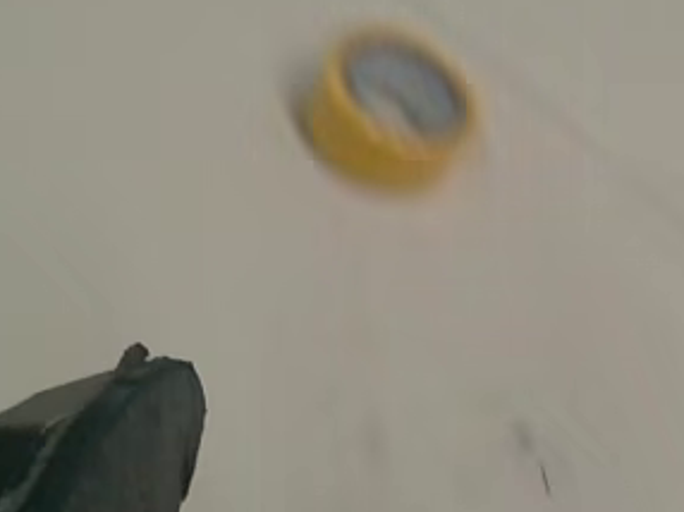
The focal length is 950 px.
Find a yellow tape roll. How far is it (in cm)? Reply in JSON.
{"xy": [388, 113], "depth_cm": 25.4}
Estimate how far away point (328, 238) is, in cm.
24.1
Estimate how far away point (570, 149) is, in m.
0.312
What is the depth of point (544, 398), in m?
0.244
